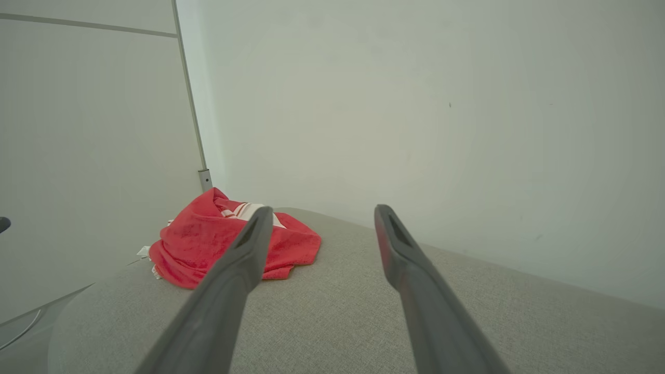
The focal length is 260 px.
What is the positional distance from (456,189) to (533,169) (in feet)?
0.465

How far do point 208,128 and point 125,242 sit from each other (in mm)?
552

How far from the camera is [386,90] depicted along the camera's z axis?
0.597m

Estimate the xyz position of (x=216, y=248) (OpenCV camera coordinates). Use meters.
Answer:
(-0.181, 0.067, 0.397)

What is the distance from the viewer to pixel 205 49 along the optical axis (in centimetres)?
103.5

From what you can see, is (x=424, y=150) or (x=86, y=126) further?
(x=86, y=126)

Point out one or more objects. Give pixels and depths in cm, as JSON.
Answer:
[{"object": "garment", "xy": [208, 244], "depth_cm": 39.8}]

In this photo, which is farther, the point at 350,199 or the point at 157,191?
the point at 157,191

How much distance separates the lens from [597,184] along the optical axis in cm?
40.5

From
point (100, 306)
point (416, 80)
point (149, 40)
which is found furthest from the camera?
point (149, 40)

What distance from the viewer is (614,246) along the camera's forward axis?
408 millimetres

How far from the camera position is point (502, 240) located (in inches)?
20.51

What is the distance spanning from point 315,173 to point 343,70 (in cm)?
30.4

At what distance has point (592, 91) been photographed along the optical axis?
0.380m

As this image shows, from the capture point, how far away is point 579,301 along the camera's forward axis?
12.01 inches

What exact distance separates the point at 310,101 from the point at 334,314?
24.87 inches

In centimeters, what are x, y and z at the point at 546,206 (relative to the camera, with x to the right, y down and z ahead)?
(39.5, 0.2, 45.9)

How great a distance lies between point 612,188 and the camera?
394 mm
